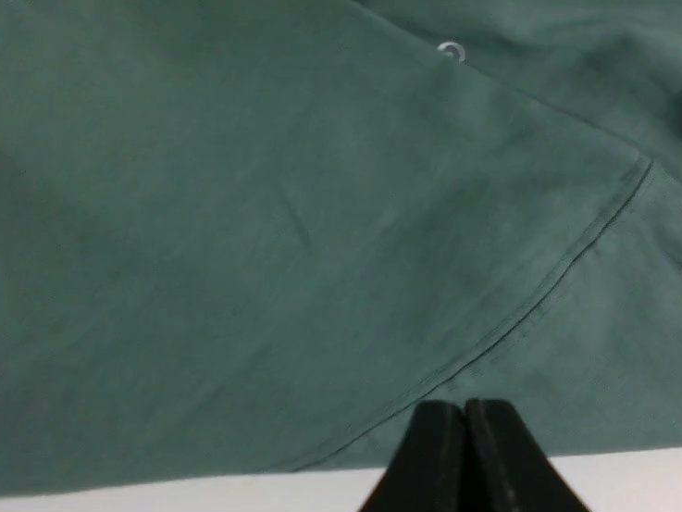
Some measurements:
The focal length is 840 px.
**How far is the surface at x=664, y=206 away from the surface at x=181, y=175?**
14.9 centimeters

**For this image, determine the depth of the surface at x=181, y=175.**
26.0 centimeters

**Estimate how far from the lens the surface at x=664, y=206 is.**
25.3 centimeters

